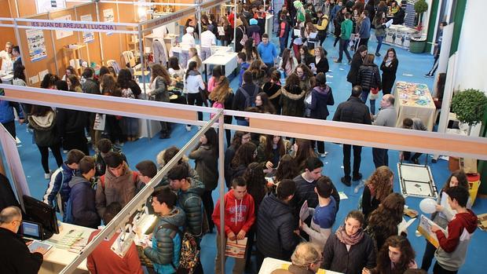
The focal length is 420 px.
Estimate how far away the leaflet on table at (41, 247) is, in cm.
347.2
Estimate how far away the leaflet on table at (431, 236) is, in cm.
366.3
